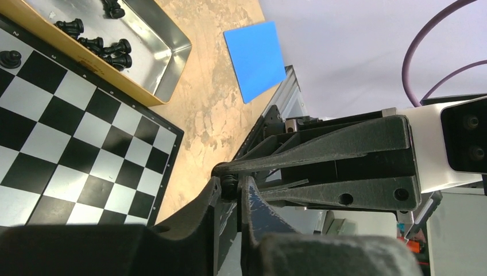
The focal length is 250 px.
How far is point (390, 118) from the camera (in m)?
0.154
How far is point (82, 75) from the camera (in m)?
0.273
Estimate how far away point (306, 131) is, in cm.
19.1
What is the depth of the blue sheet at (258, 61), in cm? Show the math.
Actual span ≈ 15.9 cm
Edge pixels: (248, 26), (266, 89)
Span in pixels = √((266 − 248)² + (89 − 26)²) = 66 px
Depth = focal length × actual span / span in pixels = 250 × 15.9 / 66 = 60.2 cm
